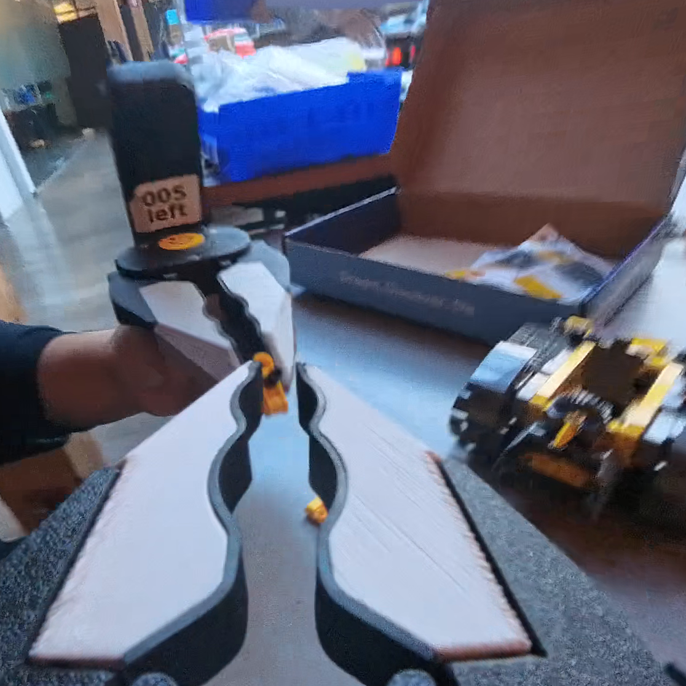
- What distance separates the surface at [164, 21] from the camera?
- Approx. 4.704 metres
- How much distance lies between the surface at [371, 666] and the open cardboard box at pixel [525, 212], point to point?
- Approx. 0.635 metres
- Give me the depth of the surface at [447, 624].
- Approx. 0.064 metres
